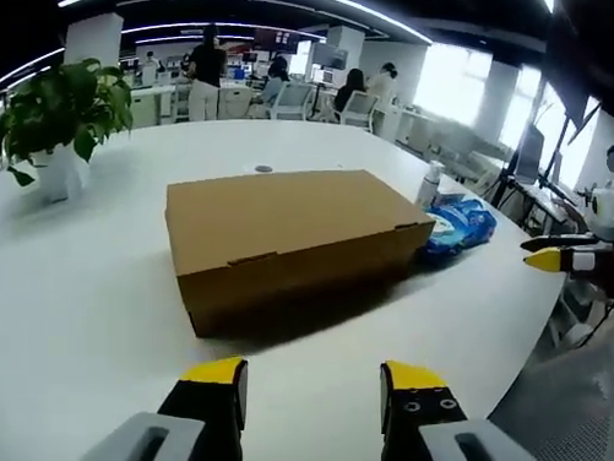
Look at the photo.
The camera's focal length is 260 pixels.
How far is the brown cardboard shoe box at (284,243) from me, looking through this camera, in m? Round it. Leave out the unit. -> 0.21
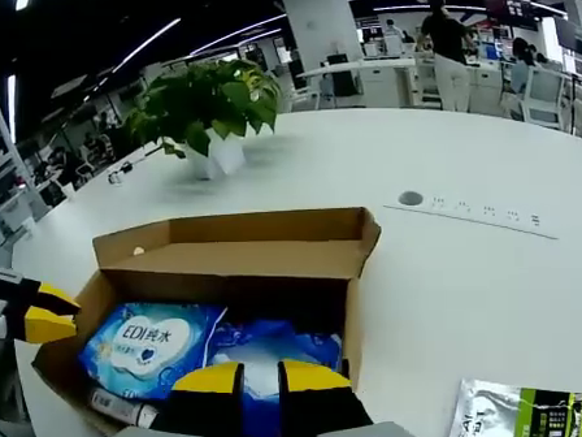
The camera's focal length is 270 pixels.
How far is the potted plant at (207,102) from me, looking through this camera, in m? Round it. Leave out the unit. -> 0.51
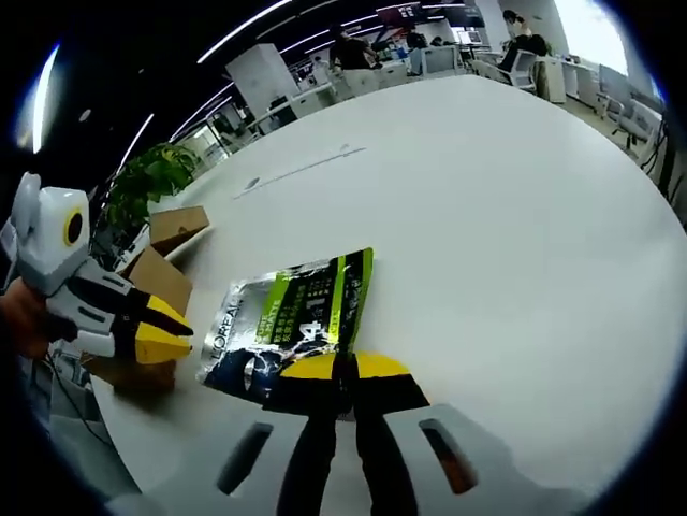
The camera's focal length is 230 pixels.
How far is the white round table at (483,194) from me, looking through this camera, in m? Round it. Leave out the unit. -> 0.17
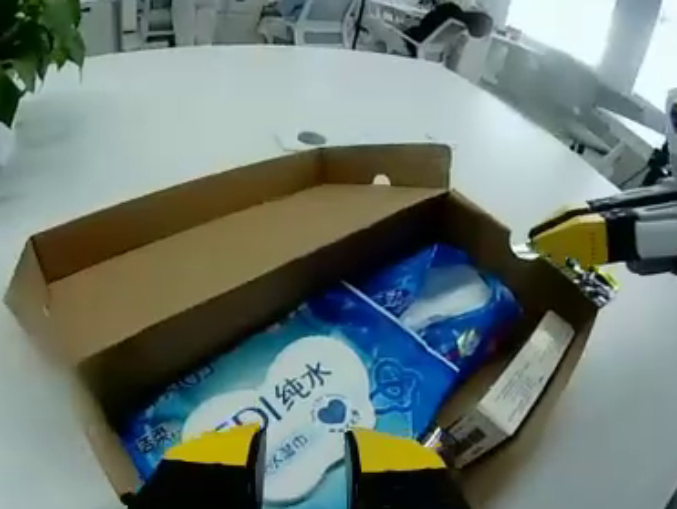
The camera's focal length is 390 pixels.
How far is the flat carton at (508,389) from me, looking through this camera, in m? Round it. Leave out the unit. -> 0.20
